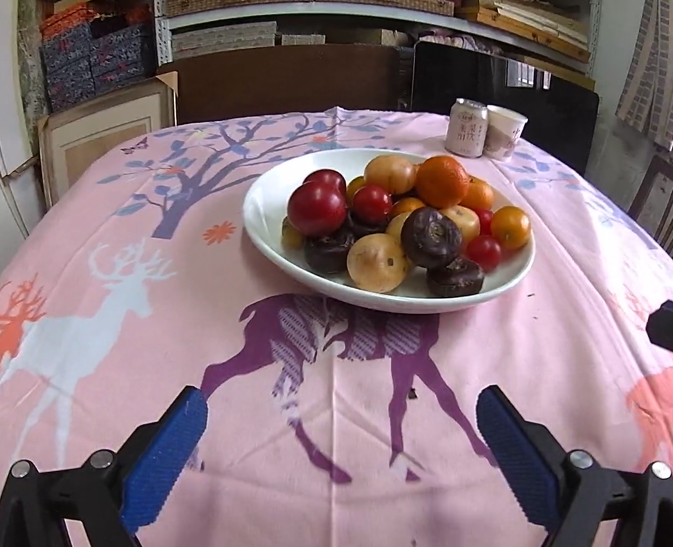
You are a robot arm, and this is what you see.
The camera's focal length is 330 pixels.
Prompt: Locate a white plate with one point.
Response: (265, 211)

